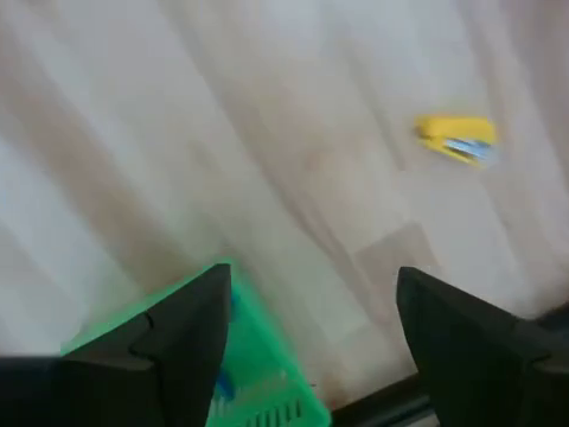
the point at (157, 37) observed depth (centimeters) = 19.6
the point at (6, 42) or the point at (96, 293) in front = point at (6, 42)
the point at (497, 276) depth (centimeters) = 24.7
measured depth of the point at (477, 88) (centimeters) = 20.9
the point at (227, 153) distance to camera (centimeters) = 21.5
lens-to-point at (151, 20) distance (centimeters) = 19.4
